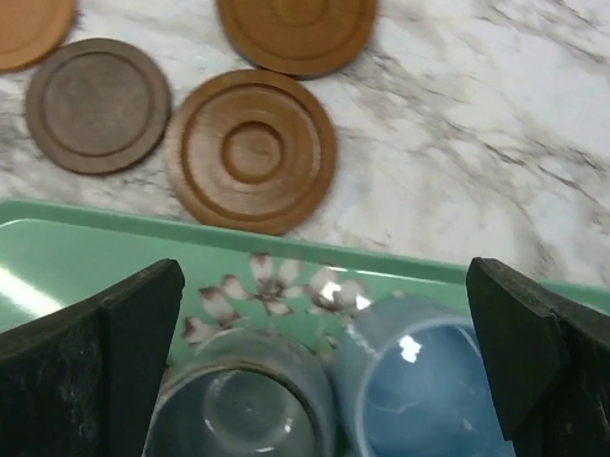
- depth at the dark wooden coaster at (x=97, y=111): 30.8 centimeters.
- sideways move to the dark wooden coaster at (x=97, y=111): Left: 14.8 centimeters.
